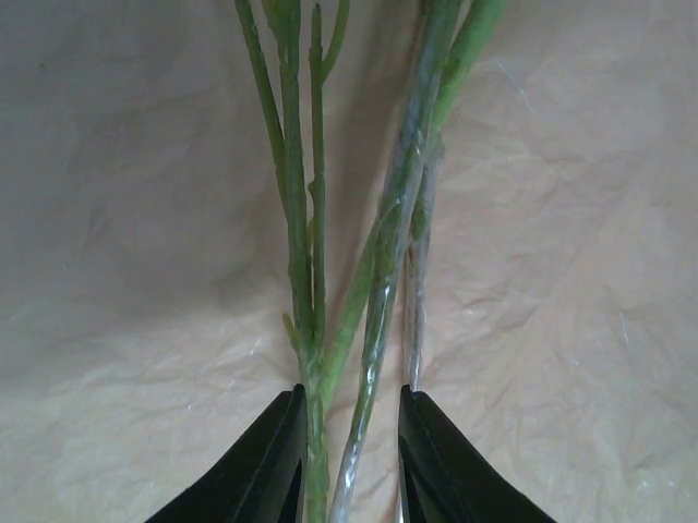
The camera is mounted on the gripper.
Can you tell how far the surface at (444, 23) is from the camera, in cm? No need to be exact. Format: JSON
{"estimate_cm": 11}
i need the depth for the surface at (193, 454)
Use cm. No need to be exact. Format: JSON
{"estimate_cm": 13}
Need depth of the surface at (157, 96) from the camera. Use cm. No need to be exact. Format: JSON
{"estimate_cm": 11}
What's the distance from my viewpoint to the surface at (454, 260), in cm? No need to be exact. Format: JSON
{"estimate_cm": 14}
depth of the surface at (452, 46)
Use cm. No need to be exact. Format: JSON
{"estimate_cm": 11}
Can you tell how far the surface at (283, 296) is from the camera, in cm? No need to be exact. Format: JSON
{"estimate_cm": 12}
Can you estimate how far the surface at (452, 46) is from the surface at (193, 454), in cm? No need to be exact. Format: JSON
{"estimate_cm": 14}
